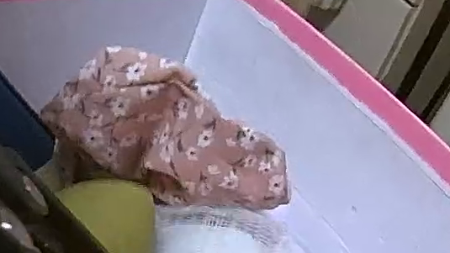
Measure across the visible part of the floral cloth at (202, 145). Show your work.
Actual size ≈ 7.8 cm
Endpoints: (62, 89), (288, 180)
Size in pixels = sqrt((288 - 62)^2 + (180 - 89)^2) = 244 px
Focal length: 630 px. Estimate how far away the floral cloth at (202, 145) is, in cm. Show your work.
Distance from the camera = focal length * actual size / size in pixels = 630 * 7.8 / 244 = 20.1 cm
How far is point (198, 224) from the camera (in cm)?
19.8
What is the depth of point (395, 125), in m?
0.236
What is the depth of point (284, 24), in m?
0.268
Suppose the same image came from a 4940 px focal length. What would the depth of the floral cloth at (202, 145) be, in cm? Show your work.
Distance from the camera = focal length * actual size / size in pixels = 4940 * 7.8 / 244 = 157.9 cm
